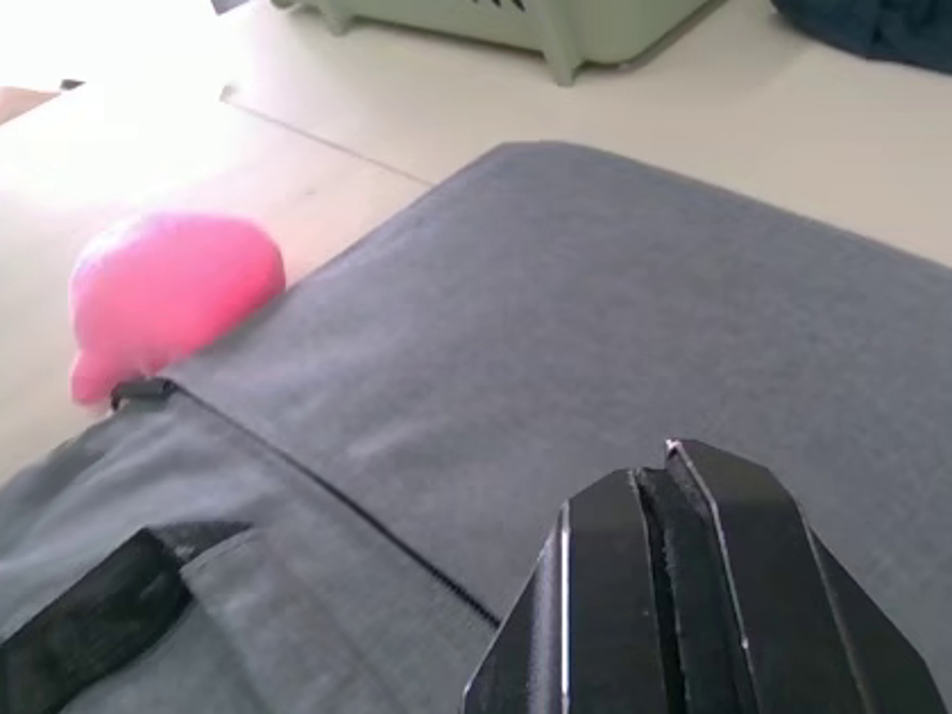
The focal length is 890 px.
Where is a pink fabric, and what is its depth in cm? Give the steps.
Pixel: (164, 282)
Opposite edges: (76, 332), (262, 231)
Apparent size = sqrt((262 - 76)^2 + (332 - 231)^2) = 212 px
True size ≈ 8.4 cm
Distance = focal length * true size / apparent size = 890 * 8.4 / 212 = 35.3 cm
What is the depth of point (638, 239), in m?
0.323
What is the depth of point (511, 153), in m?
0.391
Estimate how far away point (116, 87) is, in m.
0.639
